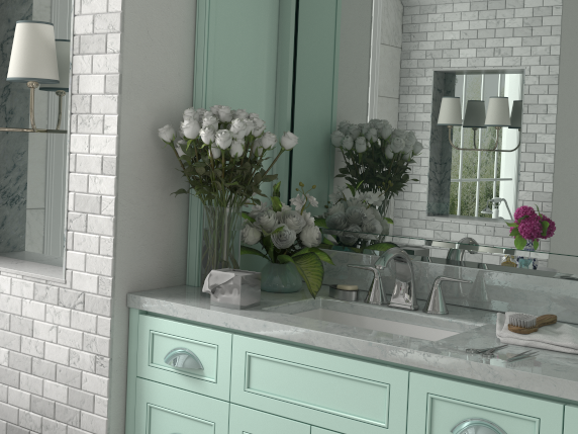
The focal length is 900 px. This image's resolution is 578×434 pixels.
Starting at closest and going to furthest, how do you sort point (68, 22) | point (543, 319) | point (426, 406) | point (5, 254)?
point (426, 406) → point (543, 319) → point (68, 22) → point (5, 254)

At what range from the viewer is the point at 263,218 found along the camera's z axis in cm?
311

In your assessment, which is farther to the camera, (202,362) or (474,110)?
(474,110)

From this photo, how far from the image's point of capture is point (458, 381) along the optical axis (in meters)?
2.32

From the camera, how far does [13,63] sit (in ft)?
9.89

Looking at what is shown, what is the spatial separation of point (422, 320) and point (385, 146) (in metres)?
0.67

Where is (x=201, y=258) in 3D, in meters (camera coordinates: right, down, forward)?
(-0.30, 0.14, 3.02)

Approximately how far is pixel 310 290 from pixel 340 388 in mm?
540

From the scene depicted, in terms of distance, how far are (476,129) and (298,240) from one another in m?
0.73

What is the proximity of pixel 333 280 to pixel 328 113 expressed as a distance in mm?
623

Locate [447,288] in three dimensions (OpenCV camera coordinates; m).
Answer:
(0.54, 0.24, 3.10)

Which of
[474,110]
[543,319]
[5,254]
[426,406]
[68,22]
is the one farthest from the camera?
[5,254]

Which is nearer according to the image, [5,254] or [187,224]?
[187,224]

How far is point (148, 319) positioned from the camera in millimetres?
2949

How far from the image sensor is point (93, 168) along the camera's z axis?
2.97m

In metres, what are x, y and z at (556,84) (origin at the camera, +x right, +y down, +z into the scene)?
(0.84, -0.42, 2.86)

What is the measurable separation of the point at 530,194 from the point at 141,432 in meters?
1.49

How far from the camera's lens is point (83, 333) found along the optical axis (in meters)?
3.03

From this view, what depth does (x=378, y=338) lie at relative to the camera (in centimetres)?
250

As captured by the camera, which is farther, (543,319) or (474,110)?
(474,110)

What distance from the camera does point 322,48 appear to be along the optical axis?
3.36 metres

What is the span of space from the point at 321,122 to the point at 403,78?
1.23 ft

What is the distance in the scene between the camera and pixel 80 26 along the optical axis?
9.77 ft
